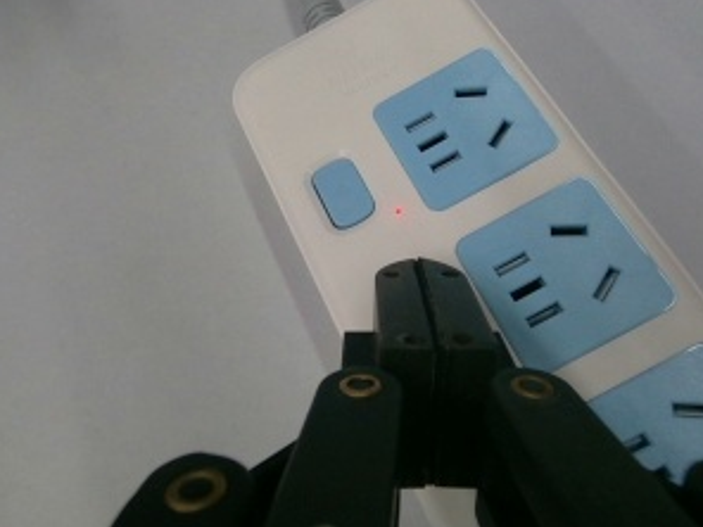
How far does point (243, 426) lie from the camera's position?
0.472ft

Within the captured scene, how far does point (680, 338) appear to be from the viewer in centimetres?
9.9

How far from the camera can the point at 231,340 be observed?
152mm

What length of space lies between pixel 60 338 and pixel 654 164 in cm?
18.5

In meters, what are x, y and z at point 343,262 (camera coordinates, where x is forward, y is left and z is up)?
(0.121, 0.002, 0.000)

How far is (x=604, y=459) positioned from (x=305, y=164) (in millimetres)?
97

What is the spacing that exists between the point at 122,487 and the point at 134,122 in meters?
0.12

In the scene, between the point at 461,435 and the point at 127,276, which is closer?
the point at 461,435

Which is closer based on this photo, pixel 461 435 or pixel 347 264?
pixel 461 435

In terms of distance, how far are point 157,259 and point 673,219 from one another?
15.1 cm

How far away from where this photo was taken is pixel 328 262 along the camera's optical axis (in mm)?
122

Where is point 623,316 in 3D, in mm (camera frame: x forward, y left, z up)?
(103, -55, -11)

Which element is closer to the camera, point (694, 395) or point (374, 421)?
point (374, 421)

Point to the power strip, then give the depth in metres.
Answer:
(478, 205), 0.117 metres

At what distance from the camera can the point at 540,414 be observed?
0.06 m

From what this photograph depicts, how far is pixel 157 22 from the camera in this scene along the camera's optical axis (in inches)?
7.83

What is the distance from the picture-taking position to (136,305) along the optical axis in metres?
0.16

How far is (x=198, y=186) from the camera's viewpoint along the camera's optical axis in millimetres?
172
